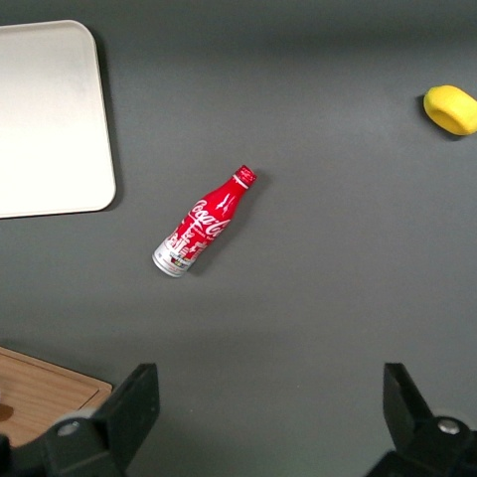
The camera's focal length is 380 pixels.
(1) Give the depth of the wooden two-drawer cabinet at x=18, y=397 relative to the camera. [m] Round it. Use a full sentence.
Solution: The wooden two-drawer cabinet at x=18, y=397 appears at a camera distance of 0.54 m.
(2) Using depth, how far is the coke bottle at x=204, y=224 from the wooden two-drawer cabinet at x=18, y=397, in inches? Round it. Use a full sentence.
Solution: The distance from the coke bottle at x=204, y=224 to the wooden two-drawer cabinet at x=18, y=397 is 14 in.
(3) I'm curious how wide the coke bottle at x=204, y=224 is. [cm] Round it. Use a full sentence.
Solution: The width across the coke bottle at x=204, y=224 works out to 5 cm.
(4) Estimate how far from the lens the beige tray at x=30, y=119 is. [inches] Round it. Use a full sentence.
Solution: The camera sees the beige tray at x=30, y=119 at a depth of 22 in.
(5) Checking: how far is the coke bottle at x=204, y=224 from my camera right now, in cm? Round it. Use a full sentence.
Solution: From the viewpoint of this photo, the coke bottle at x=204, y=224 is 52 cm away.
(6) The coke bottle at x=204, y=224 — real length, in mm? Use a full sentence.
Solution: The maximum extent of the coke bottle at x=204, y=224 is roughly 188 mm.
